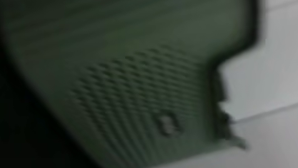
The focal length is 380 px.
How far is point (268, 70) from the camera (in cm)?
85.7
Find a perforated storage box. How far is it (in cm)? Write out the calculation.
Location: (127, 82)
Edges: (7, 58), (230, 58)
Apparent size = 230 − 7 = 223 px
Real size ≈ 17.4 cm
Distance from the camera = focal length × real size ÷ apparent size = 380 × 17.4 ÷ 223 = 29.7 cm
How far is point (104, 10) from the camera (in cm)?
27.2
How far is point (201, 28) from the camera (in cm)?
27.9
